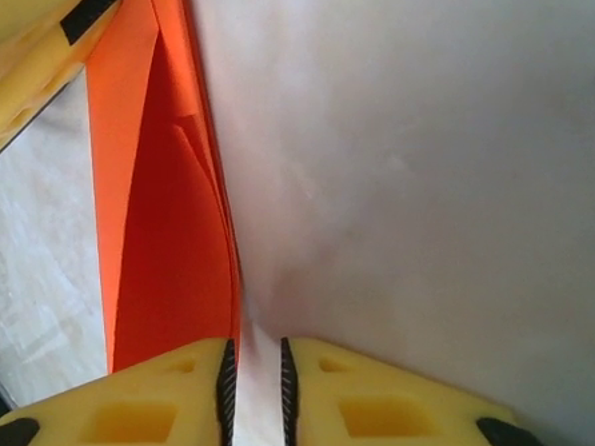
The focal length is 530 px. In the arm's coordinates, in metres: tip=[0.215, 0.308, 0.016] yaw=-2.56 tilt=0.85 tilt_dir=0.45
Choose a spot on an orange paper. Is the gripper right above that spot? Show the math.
Orange paper: at (168, 266)
Where the gripper would land: (287, 346)
Gap right in the picture ≈ -0.029 m
Gap up in the picture ≈ 0.007 m
Picture right, in the arm's axes = (cos(yaw), sin(yaw)) = (cos(-2.56), sin(-2.56)) = (-0.836, -0.549)
Picture up, in the arm's axes = (-sin(yaw), cos(yaw)) = (0.549, -0.836)
Move = gap right × picture right + gap up × picture up = -0.029 × (-0.836, -0.549) + 0.007 × (0.549, -0.836) = (0.028, 0.010) m
Goal = tip + move = (0.215, 0.308) + (0.028, 0.010) = (0.243, 0.318) m
Length of the move = √(0.028² + 0.010²) = 0.030 m
Lined up (within 0.02 m)? 0.030 ≥ 0.02, so no
